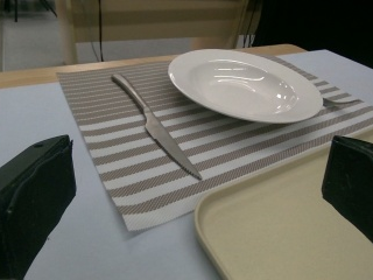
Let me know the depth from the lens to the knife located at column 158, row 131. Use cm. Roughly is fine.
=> Along the camera's viewing axis, the knife located at column 158, row 131 is 29 centimetres out.
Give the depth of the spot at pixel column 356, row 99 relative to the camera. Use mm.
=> The depth of the spot at pixel column 356, row 99 is 447 millimetres.
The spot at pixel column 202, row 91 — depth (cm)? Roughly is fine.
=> Looking through the camera, the spot at pixel column 202, row 91 is about 37 centimetres away.
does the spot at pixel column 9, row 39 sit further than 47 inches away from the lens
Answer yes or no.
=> Yes.
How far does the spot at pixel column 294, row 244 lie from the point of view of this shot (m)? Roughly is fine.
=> From the lens, the spot at pixel column 294, row 244 is about 0.21 metres away.
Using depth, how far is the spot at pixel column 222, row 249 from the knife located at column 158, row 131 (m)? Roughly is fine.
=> The spot at pixel column 222, row 249 and the knife located at column 158, row 131 are 0.15 metres apart.
